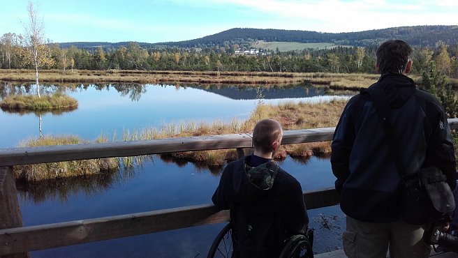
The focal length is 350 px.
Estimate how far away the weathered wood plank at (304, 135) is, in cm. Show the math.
Edges: (282, 137), (334, 134)
Actual size ≈ 35.5 cm
Apparent size = √((334 - 282)² + (137 - 134)²) = 52 px
Distance from the camera = focal length · actual size / apparent size = 350 · 35.5 / 52 = 238.9 cm
